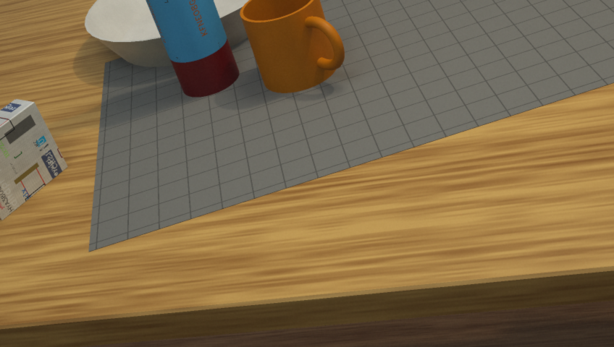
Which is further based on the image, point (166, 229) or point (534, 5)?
point (534, 5)

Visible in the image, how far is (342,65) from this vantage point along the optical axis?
87.0cm

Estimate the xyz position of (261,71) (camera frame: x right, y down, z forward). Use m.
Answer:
(-0.044, -0.097, 0.864)

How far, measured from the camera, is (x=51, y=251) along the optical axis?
2.457ft

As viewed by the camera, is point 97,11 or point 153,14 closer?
point 153,14

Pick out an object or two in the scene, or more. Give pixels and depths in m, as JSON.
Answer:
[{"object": "mug", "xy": [292, 43], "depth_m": 0.825}]

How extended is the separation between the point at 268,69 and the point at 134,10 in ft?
1.050

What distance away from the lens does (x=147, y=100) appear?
925 mm

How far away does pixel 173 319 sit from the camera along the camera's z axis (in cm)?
65.0

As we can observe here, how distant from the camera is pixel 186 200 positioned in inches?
29.68

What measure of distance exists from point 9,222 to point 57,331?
167 millimetres

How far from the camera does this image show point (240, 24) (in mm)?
956

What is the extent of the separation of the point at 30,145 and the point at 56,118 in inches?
5.26

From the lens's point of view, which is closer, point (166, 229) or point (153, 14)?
point (166, 229)

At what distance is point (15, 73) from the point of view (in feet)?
3.546

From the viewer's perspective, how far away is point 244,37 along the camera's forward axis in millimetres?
977

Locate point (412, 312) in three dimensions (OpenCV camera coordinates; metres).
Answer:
(0.070, 0.093, 0.610)

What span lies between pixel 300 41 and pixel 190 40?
0.110m
